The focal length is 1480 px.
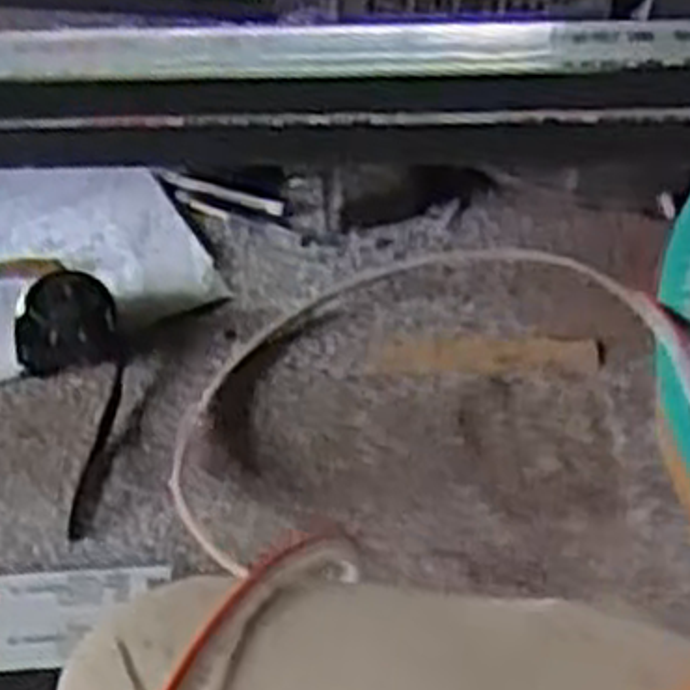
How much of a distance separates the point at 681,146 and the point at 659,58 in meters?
0.065

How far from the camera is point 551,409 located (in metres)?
1.018

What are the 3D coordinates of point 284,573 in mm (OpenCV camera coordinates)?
(-24, 92, 597)

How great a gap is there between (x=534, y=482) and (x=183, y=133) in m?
0.340

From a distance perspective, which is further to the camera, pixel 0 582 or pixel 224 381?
pixel 224 381

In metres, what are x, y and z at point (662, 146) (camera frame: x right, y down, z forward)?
(0.223, -0.140, 1.058)

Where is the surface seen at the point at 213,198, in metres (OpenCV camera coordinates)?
(-0.100, -0.111, 1.120)

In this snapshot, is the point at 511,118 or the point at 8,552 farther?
the point at 511,118

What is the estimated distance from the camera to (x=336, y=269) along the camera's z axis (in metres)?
1.101

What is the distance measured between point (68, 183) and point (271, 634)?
0.600 m

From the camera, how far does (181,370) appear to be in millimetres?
1021

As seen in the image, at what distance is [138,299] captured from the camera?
1074 millimetres

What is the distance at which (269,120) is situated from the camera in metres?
1.034

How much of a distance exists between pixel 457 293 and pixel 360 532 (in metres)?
0.222

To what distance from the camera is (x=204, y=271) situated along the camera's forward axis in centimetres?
107.9

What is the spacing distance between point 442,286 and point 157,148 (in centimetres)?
22.8

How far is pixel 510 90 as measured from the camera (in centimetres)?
103.4

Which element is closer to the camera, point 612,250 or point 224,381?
point 224,381

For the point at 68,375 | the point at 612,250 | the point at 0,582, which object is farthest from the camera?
the point at 612,250

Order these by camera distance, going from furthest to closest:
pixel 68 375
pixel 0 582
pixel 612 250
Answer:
pixel 612 250 → pixel 68 375 → pixel 0 582

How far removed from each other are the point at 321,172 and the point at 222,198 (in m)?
0.079

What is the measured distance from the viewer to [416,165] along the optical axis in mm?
1061

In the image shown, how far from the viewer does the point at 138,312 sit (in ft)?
3.528
